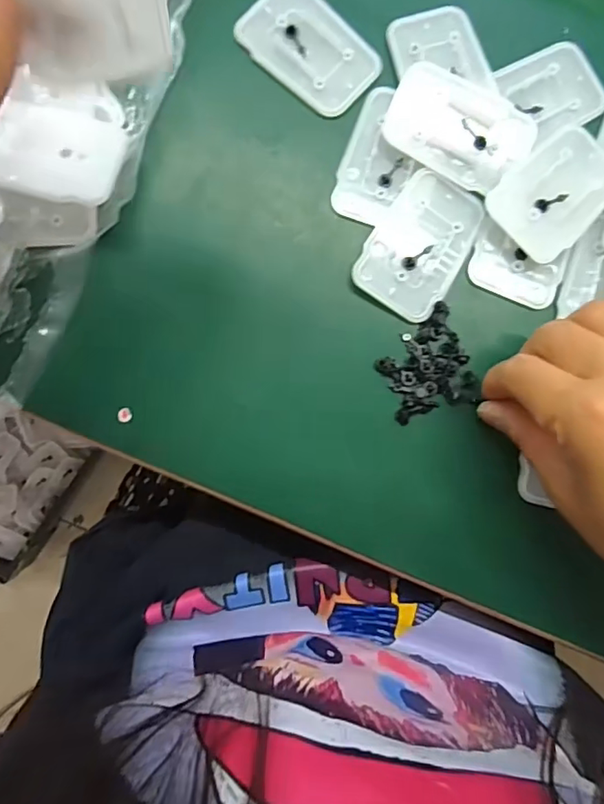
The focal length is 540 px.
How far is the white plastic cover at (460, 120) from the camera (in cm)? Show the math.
Edge pixels: (399, 82), (527, 157)
Real span ≈ 7.1 cm
Span in pixels = √((527 - 399)² + (157 - 82)²) = 148 px
Depth = focal length · real span / span in pixels = 540 · 7.1 / 148 = 25.9 cm
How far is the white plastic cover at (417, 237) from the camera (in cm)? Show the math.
Edge pixels: (457, 186), (381, 305)
Real span ≈ 6.7 cm
Span in pixels = √((457 - 381)² + (305 - 186)²) = 141 px
Depth = focal length · real span / span in pixels = 540 · 6.7 / 141 = 25.7 cm
